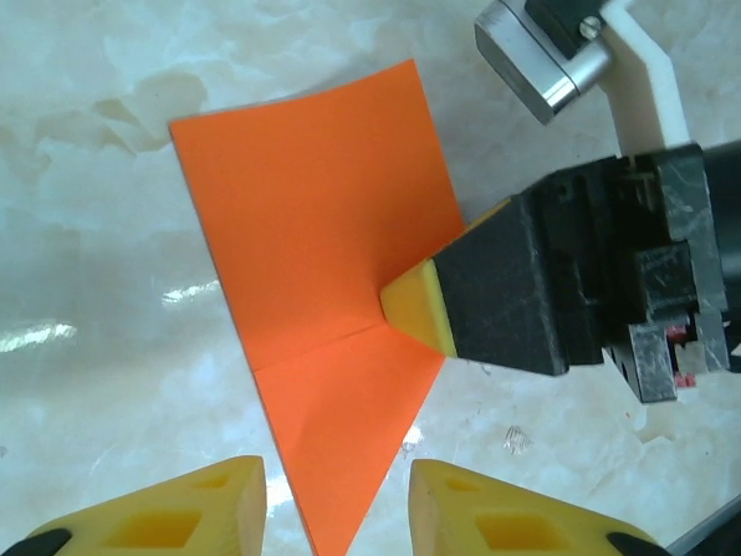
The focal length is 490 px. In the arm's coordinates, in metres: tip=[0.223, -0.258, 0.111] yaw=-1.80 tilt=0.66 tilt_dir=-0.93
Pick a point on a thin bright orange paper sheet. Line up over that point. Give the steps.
Thin bright orange paper sheet: at (322, 192)
Spot straight below the gripper: (219, 401)
Error right in the image ≈ 0.040 m
Error up in the image ≈ 0.083 m
Image right, in the arm's axes = (cos(yaw), sin(yaw)) = (cos(-1.80), sin(-1.80)) = (-0.227, -0.974)
Image up, in the arm's axes = (-sin(yaw), cos(yaw)) = (0.974, -0.227)
Move = error right · image right + error up · image up = 0.040 · (-0.227, -0.974) + 0.083 · (0.974, -0.227) = (0.072, -0.058) m
Target = tip + move = (0.223, -0.258) + (0.072, -0.058) = (0.295, -0.316) m
Distance to move = √(0.072² + (-0.058)²) = 0.092 m
Lined up before the move (within 0.02 m)? 0.092 ≥ 0.02, so no
